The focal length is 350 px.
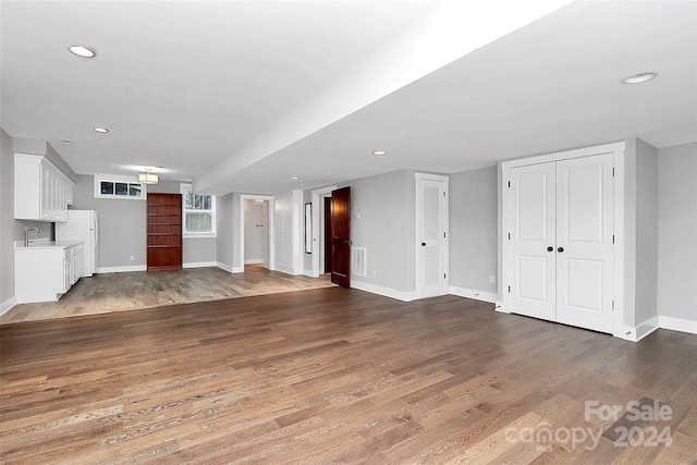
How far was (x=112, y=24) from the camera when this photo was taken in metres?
2.27

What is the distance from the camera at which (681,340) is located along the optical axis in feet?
12.1

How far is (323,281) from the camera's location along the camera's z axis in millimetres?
7688

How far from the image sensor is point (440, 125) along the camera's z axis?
3.28m

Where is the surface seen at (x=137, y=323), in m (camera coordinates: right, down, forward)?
(-2.59, 1.12, 4.29)

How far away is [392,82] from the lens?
94.7 inches

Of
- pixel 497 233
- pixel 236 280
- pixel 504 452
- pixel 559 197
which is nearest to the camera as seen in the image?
pixel 504 452

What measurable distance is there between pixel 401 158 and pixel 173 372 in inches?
142

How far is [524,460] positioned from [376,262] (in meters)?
4.58

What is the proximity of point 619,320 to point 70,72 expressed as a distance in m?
5.84

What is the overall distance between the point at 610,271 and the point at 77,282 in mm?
9326

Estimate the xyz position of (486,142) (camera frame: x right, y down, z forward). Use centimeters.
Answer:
(154, -101, 390)

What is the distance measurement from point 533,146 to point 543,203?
83 centimetres

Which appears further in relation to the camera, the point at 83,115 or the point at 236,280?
the point at 236,280

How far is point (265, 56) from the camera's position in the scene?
2.67 m

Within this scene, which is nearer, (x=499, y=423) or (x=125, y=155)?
(x=499, y=423)

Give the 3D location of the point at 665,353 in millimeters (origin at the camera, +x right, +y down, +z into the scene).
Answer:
(2981, 1135, 3277)

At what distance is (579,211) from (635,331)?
4.59 ft

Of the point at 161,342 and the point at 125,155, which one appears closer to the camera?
the point at 161,342

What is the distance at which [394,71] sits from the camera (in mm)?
2383

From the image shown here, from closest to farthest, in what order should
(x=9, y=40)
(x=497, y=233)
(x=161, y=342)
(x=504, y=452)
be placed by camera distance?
(x=504, y=452) < (x=9, y=40) < (x=161, y=342) < (x=497, y=233)

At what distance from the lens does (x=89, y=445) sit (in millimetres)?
1867

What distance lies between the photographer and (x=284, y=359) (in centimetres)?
313
